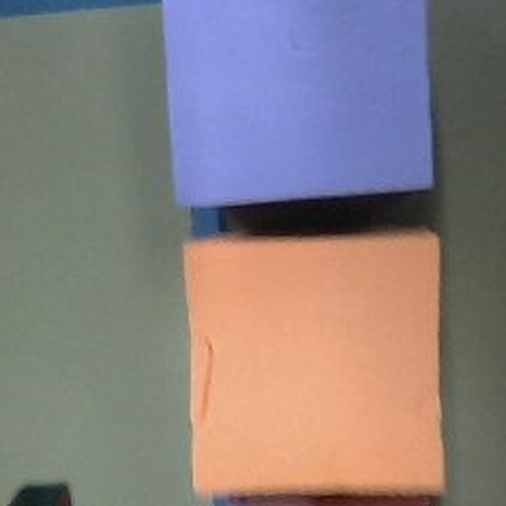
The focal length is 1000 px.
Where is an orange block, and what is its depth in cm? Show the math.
Position in the image: (316, 326)
Opposite edges: (311, 236), (316, 491)
Apparent span = √((316 - 311)² + (491 - 236)²) = 255 px
Real span ≈ 5.4 cm
Distance = focal length × real span / apparent span = 1000 × 5.4 / 255 = 21.2 cm
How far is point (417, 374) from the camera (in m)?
0.21
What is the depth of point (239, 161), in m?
0.20
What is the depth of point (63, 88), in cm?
25.9
